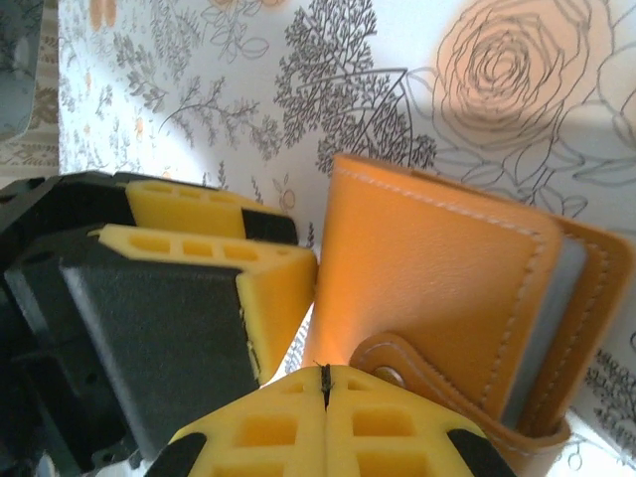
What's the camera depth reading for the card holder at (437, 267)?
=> 79 millimetres.
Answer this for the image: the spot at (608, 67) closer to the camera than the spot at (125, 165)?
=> Yep.
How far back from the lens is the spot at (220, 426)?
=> 65 millimetres.
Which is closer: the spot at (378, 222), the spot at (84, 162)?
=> The spot at (378, 222).
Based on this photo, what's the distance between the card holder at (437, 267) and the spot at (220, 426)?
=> 50 millimetres.
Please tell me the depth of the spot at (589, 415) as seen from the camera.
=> 88 millimetres.
